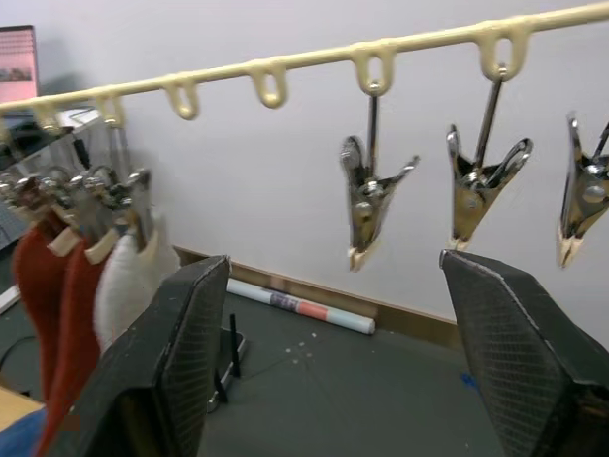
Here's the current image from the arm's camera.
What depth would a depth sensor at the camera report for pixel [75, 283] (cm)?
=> 21.0 cm
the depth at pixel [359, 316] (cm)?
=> 120.7 cm
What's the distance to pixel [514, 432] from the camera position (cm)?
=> 7.1 cm
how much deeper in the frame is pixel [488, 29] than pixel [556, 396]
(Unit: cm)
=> 9.3 cm
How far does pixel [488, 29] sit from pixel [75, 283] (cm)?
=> 23.5 cm
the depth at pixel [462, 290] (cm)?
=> 9.6 cm
